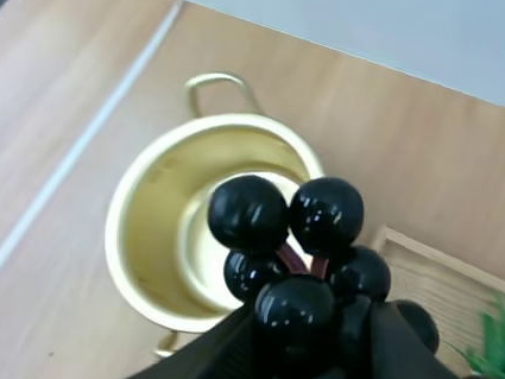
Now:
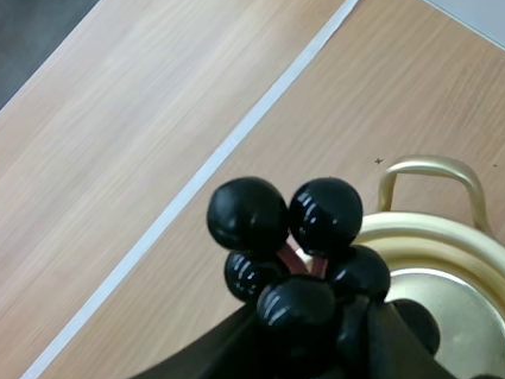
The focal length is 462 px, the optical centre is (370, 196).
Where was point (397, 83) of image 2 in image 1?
[209, 68]
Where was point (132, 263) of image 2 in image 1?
[16, 247]
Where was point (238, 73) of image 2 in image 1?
[87, 89]
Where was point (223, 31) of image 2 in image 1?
[71, 64]
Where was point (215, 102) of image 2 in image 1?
[72, 114]
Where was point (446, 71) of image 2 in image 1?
[241, 53]
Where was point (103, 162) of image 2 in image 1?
out of view
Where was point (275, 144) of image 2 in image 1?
[125, 130]
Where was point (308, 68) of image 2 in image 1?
[142, 74]
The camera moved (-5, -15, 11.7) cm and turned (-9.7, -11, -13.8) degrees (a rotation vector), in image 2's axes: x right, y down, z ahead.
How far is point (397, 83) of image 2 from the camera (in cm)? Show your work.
Match in image 1: (209, 68)
Lens distortion: small
With the camera's turn undone = (209, 68) rotated by (9.7, 11, 13.8) degrees = (340, -39)
Disparity in y = -39 - 83 = -122 px
Pixels from centre = -39 - 196 = -235 px
Depth = (focal length * move down - pixels from centre * move ahead) / disparity = (462 * (-15) - (-235) * 11.7) / (-122) = (-6930 - (-2749.5)) / (-122) = -4180.5 / (-122) = 34.3 cm
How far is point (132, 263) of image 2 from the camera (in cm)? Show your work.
Match in image 1: (16, 247)
Lens distortion: small
With the camera's turn undone = (16, 247) rotated by (9.7, 11, 13.8) degrees = (144, 101)
Disparity in y = 101 - 263 = -162 px
Pixels from centre = 101 - 196 = -95 px
Depth = (focal length * move down - pixels from centre * move ahead) / disparity = (462 * (-15) - (-95) * 11.7) / (-162) = (-6930 - (-1111.5)) / (-162) = -5818.5 / (-162) = 35.9 cm
